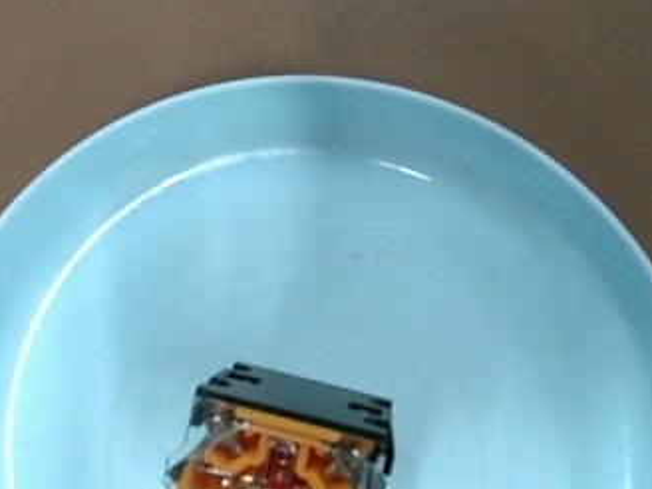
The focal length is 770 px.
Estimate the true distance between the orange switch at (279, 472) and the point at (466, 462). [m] 0.067
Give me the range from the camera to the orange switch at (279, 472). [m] 0.134
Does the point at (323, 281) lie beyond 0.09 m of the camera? Yes.
